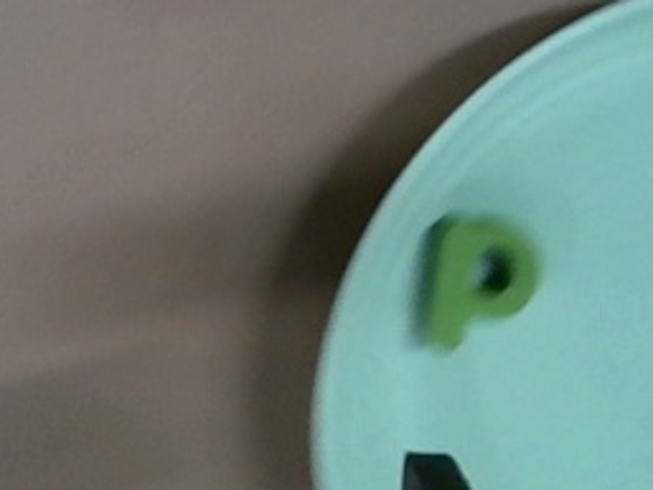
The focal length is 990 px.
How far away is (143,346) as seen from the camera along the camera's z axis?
9.55 inches

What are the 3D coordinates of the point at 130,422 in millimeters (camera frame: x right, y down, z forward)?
(-49, 44, 247)

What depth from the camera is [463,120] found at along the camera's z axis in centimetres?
22.7

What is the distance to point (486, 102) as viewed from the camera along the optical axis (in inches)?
8.95

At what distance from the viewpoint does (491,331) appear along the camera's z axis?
0.823ft

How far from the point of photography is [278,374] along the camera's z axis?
251 mm

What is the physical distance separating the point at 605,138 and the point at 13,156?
13.9 cm

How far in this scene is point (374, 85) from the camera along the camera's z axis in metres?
0.24

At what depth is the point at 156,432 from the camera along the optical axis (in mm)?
249

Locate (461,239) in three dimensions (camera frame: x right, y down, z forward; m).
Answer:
(0.030, -0.002, 0.237)

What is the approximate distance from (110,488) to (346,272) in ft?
0.26

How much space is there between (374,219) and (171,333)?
2.29 inches

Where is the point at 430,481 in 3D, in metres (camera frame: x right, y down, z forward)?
(0.014, 0.033, 0.147)

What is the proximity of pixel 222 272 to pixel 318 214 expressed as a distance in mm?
27

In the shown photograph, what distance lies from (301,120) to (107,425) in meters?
0.09

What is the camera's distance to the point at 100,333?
24.0 cm

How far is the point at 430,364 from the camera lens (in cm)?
24.8

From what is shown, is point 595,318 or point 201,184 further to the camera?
point 595,318
